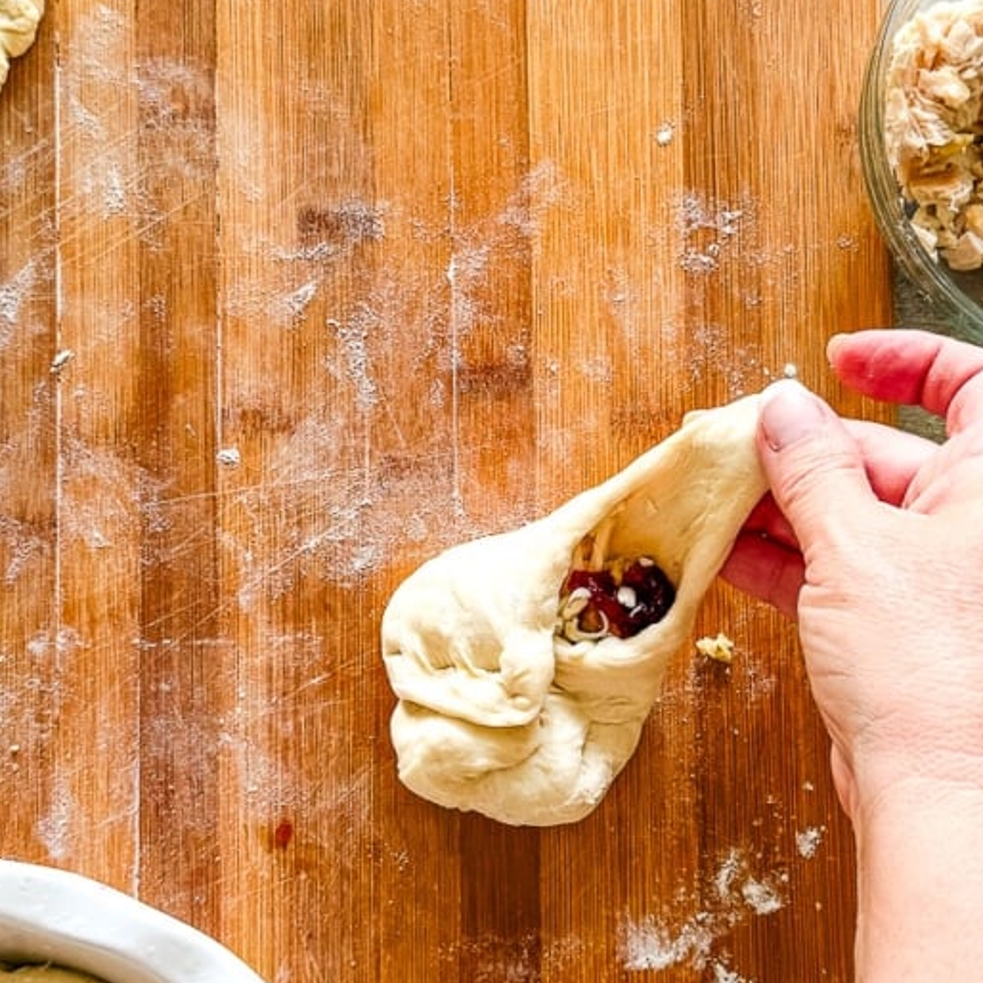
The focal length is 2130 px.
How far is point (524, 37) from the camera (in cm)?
58.3
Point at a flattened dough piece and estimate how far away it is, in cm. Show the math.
Pixel: (513, 653)
Endpoints: (415, 790), (756, 398)
Size in the image = sqrt((756 - 415)**2 + (790 - 398)**2) = 520 px
True size ~ 13.6 cm
Distance = focal length * true size / size in the image = 2130 * 13.6 / 520 = 55.7 cm
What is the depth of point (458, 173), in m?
0.58
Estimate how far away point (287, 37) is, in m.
0.58
